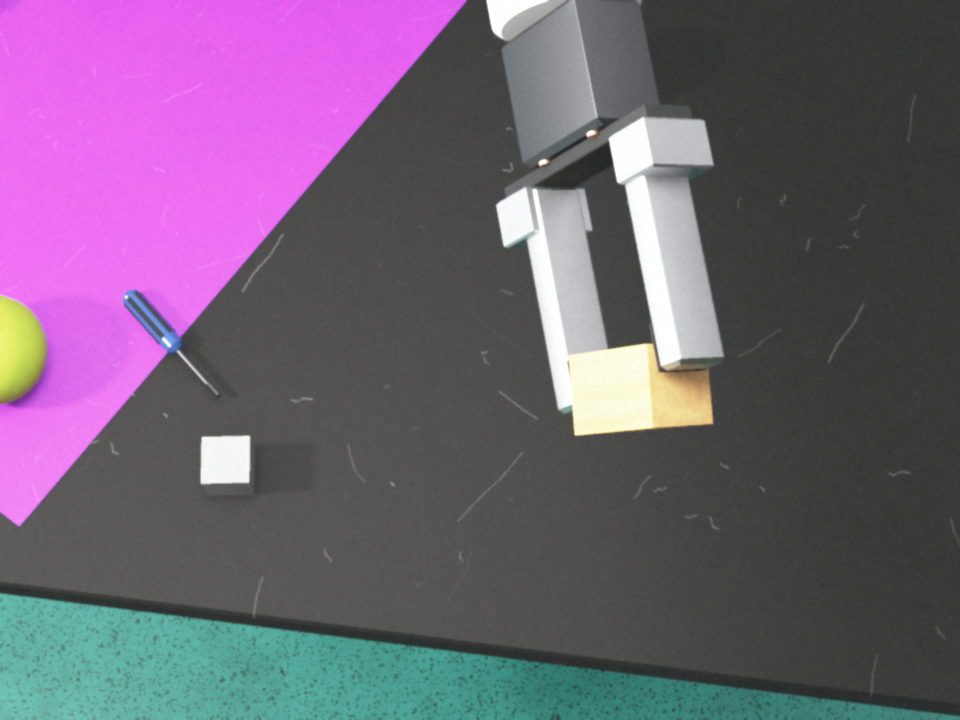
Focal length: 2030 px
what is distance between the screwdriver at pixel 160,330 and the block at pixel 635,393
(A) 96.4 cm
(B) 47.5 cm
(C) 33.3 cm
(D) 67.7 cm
(B)
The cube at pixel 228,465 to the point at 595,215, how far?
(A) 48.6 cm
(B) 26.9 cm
(B)
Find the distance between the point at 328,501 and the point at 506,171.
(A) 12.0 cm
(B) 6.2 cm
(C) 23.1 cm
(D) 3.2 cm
(C)
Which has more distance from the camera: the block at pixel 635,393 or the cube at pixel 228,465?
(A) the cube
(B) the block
(A)
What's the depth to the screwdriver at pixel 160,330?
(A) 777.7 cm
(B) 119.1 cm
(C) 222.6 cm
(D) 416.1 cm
(B)
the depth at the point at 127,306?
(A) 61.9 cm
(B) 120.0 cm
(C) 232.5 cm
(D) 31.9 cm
(B)
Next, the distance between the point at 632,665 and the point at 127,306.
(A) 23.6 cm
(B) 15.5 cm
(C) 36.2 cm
(C)
